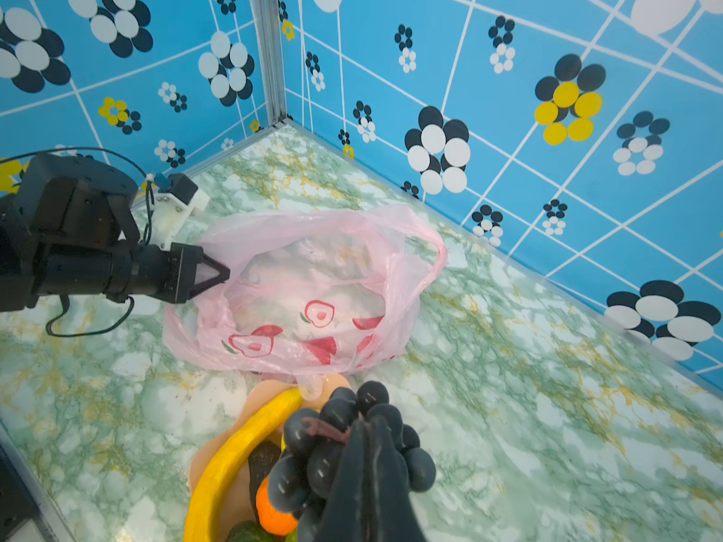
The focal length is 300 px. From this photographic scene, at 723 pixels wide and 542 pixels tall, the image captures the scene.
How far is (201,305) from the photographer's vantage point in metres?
0.436

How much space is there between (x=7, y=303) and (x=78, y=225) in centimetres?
7.8

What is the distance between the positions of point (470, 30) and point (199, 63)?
0.534m

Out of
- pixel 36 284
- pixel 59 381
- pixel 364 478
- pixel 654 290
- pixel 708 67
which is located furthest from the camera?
pixel 654 290

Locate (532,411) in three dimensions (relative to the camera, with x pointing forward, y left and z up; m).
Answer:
(0.475, -0.266, -0.204)

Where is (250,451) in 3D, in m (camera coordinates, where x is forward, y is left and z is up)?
(0.352, 0.127, -0.193)

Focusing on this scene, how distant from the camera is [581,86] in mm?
429

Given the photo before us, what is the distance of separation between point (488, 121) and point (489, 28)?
0.430 ft

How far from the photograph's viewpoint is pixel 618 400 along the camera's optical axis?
1.633 ft

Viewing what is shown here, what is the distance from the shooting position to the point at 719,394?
1.714 feet

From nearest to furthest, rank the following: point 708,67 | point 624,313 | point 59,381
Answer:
point 708,67
point 59,381
point 624,313

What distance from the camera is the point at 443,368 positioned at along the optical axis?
19.53 inches

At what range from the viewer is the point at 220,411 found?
428mm

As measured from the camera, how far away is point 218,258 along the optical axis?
0.442 metres

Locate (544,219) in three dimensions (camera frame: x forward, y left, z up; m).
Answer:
(0.577, -0.350, 0.092)

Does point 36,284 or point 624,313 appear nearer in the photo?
point 36,284

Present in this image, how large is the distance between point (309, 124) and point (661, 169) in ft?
2.376

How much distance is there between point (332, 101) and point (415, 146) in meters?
0.236

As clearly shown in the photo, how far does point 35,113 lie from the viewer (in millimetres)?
468

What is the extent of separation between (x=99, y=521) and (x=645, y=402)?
2.572ft

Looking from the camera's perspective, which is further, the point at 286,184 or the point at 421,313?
the point at 286,184

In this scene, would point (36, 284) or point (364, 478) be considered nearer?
point (364, 478)

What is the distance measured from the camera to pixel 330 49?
0.643 meters
